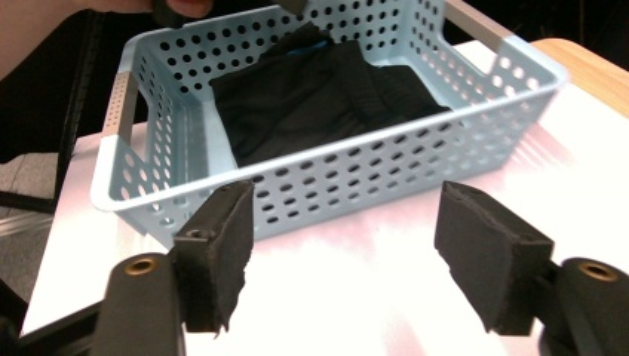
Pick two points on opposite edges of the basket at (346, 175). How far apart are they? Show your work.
Actual size ~ 29.5 cm
Edge pixels: (98, 157), (553, 61)
Size in pixels = sqrt((553 - 98)**2 + (157 - 61)**2) = 465 px
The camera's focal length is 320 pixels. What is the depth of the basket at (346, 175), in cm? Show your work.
Depth = focal length * actual size / size in pixels = 320 * 29.5 / 465 = 20.3 cm
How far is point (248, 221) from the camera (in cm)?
9.5
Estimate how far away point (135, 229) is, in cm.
18.9
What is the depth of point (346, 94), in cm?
30.6
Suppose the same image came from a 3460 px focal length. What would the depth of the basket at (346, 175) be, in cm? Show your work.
Depth = focal length * actual size / size in pixels = 3460 * 29.5 / 465 = 219.5 cm
